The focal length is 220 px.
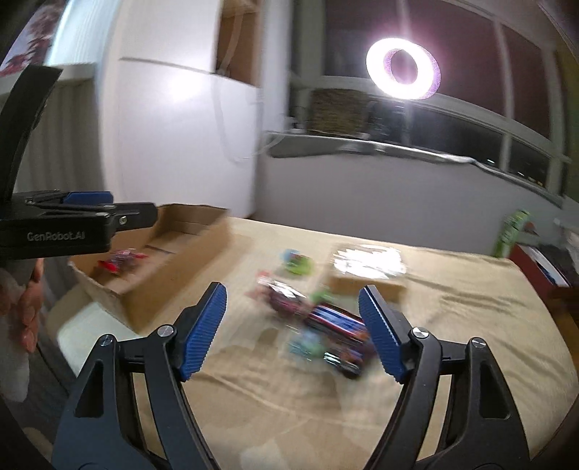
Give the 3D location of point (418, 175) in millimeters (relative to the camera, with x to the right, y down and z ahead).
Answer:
(461, -193, 692)

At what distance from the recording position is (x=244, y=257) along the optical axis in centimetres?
35.5

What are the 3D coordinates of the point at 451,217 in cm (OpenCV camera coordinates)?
(62.1, -4.4, 70.2)

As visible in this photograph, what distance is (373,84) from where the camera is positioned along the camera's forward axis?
1.165m

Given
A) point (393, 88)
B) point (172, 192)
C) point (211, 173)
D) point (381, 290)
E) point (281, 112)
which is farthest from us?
point (281, 112)

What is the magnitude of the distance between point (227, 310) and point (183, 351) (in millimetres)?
194

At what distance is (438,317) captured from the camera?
22.7 cm

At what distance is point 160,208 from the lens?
0.394m

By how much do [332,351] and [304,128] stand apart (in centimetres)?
144.2

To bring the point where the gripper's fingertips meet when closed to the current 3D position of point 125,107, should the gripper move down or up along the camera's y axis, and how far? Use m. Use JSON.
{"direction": "up", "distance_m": 0.262}

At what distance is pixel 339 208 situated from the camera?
838 millimetres

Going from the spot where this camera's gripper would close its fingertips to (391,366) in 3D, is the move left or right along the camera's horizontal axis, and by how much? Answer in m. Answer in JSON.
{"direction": "right", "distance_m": 0.037}

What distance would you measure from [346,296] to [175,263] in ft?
0.716

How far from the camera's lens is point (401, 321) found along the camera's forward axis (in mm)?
79

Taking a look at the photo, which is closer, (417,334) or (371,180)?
(417,334)

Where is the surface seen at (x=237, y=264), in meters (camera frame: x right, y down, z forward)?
(-0.082, 0.056, 0.338)

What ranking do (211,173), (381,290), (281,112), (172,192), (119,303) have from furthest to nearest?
(281,112) → (211,173) → (172,192) → (381,290) → (119,303)

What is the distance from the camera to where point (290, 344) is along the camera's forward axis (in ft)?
0.673

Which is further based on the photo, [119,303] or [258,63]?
[258,63]

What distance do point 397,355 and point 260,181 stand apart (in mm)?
881

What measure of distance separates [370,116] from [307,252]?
1.254 metres

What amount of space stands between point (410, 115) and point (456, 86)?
18.84 inches

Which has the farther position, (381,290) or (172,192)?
(172,192)

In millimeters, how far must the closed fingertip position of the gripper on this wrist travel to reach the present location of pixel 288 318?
111

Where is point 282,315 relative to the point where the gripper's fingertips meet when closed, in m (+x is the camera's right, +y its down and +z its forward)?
(-0.010, 0.056, 0.097)

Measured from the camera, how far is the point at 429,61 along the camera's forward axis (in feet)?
1.831

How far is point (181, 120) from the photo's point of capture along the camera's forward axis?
1.452 ft
